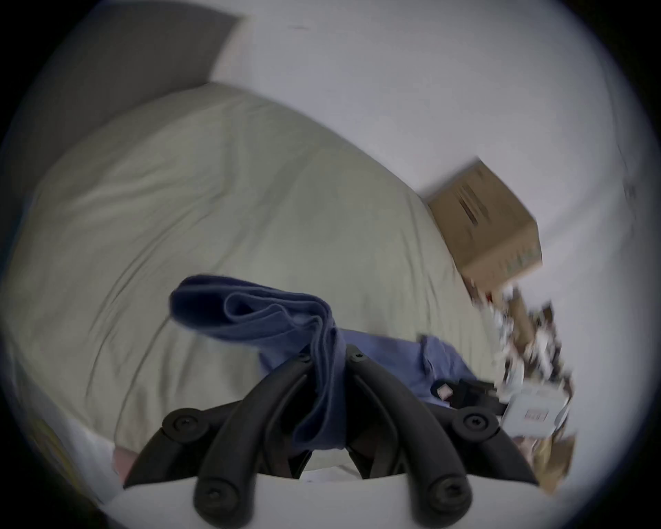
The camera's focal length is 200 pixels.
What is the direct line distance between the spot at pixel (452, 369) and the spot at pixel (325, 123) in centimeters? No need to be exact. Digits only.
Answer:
112
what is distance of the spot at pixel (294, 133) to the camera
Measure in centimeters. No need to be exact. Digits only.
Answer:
60
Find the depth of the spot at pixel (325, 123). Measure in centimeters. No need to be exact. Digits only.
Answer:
82
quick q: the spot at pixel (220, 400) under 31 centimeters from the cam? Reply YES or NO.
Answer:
YES
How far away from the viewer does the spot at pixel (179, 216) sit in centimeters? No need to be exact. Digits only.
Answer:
23
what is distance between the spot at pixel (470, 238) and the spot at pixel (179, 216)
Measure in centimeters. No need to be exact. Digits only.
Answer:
115
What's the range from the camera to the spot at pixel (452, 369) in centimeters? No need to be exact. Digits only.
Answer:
39
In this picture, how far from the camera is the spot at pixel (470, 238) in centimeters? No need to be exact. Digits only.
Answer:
86
